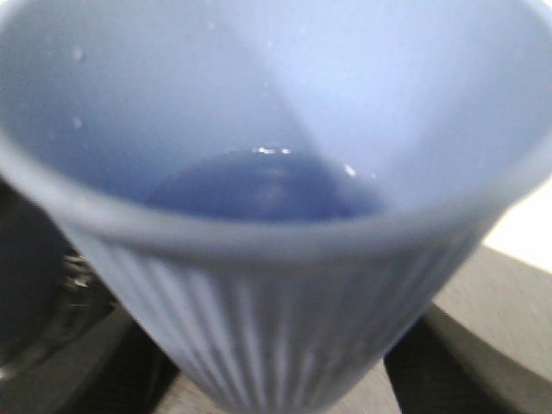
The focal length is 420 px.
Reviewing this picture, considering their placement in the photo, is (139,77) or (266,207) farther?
(266,207)

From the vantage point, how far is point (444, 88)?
0.298ft

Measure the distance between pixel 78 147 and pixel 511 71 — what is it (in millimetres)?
83

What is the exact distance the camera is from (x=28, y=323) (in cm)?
26.6

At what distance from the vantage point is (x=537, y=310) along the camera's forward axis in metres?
0.37

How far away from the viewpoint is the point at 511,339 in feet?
1.14

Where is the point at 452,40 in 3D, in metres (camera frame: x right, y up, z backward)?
(0.035, 0.032, -0.087)

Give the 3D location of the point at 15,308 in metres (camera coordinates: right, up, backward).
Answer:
(-0.152, -0.064, -0.245)

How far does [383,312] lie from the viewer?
65 mm

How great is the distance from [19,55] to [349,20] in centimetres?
7.0

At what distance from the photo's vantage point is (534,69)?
0.07 meters

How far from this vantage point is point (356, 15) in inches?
3.91

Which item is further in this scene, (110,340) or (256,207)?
(256,207)

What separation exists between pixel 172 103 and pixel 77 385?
0.07 meters

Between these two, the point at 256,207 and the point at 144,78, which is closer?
the point at 144,78

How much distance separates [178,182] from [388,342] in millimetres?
70

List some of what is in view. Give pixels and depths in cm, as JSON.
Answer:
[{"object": "ribbed cup", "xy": [268, 260], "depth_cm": 5.0}]

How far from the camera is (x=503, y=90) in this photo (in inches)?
3.04
